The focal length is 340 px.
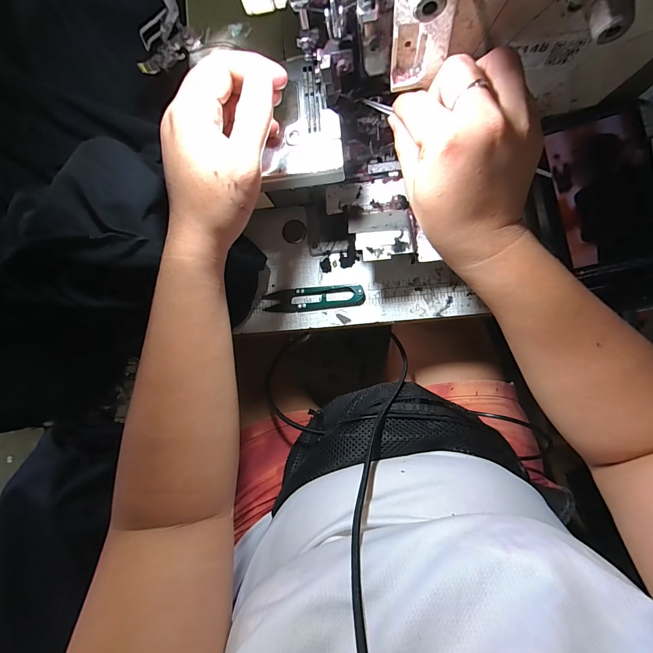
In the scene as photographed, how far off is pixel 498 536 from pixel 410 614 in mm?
68

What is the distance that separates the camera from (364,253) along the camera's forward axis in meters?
0.29

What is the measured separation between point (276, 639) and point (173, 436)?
5.06 inches

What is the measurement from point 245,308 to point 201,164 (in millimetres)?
171

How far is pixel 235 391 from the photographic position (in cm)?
26.6

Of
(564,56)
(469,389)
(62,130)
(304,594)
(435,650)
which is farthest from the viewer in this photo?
(469,389)

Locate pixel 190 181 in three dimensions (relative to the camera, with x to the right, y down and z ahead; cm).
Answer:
(-7.8, -8.4, 19.7)

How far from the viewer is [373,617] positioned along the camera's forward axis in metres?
0.19

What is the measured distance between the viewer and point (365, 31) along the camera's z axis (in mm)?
197

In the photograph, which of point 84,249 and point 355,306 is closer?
point 84,249

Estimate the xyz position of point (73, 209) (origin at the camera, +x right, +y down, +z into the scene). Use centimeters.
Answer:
(-16.7, -7.7, 22.6)

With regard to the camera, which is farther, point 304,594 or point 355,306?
point 355,306

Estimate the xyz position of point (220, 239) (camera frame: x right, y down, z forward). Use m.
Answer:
(-0.068, -0.055, 0.218)

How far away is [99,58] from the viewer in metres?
0.28

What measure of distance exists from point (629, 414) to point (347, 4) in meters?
0.29

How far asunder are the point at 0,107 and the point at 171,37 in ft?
0.46

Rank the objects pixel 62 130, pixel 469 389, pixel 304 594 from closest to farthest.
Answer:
pixel 304 594
pixel 62 130
pixel 469 389

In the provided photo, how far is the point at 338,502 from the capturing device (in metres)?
0.29

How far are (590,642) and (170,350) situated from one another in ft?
0.86

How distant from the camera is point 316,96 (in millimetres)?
244

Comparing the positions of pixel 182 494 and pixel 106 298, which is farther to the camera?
pixel 106 298

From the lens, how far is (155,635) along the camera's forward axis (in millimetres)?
185

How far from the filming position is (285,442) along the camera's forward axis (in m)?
0.43
